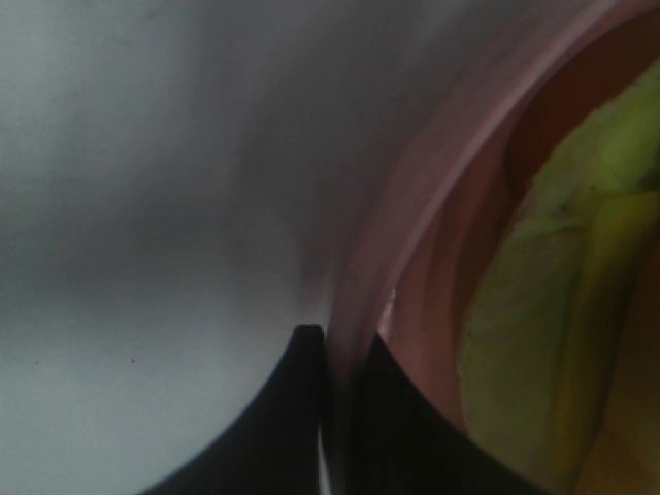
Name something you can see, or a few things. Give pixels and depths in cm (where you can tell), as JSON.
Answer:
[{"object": "salmon-pink plate", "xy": [413, 205]}, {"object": "sandwich", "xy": [557, 290], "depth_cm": 11.7}]

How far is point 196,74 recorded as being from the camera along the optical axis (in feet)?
0.354

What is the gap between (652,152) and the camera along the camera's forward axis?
0.349ft

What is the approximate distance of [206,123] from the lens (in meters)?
0.113

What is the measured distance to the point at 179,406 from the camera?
141 mm

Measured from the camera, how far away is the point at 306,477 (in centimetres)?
6.2

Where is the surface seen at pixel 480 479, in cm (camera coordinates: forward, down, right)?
(6.2, 3.0, 1.8)

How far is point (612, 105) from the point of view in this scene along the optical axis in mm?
105

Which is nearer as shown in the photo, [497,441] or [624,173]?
[624,173]

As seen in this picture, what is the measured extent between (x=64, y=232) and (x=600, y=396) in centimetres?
12.4

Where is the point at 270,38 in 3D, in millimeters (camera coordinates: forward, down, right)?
(111, -40, -13)

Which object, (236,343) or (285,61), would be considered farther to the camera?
(236,343)

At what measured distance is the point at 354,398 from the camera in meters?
0.092

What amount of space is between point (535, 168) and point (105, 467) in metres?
0.133

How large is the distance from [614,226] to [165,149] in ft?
0.322

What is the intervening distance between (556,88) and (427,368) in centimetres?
7.4

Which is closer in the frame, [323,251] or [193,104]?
[193,104]

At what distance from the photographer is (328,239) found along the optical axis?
13.6 cm
